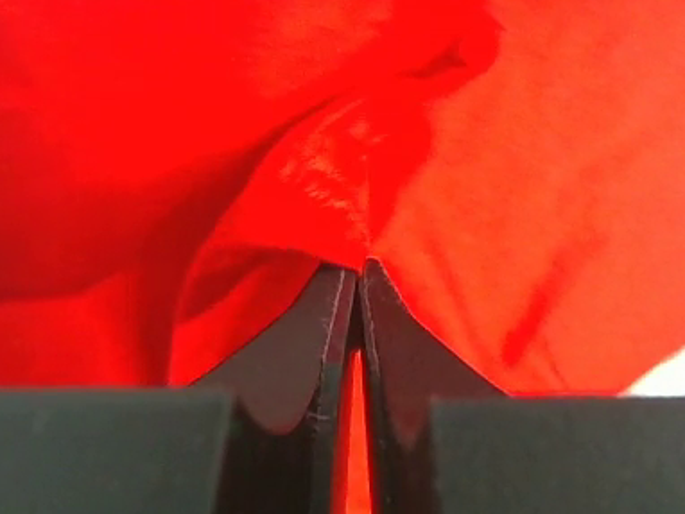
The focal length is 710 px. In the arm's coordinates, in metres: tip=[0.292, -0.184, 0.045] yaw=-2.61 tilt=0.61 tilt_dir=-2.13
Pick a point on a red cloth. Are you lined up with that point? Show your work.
Red cloth: pixel (571, 33)
Spot straight below the gripper: (323, 236)
Offset right in the picture ≈ 0.086 m
Offset up in the picture ≈ 0.025 m
Picture right, in the arm's axes = (cos(yaw), sin(yaw)) = (cos(-2.61), sin(-2.61)) = (-0.862, -0.507)
Picture up, in the arm's axes = (-sin(yaw), cos(yaw)) = (0.507, -0.862)
Move = offset right * picture right + offset up * picture up = 0.086 * (-0.862, -0.507) + 0.025 * (0.507, -0.862) = (-0.061, -0.065) m
Goal = tip + move = (0.292, -0.184) + (-0.061, -0.065) = (0.231, -0.249) m
Distance to move = sqrt((-0.061)^2 + (-0.065)^2) = 0.089 m
Lined up (within 0.02 m)? 0.089 >= 0.02, so no
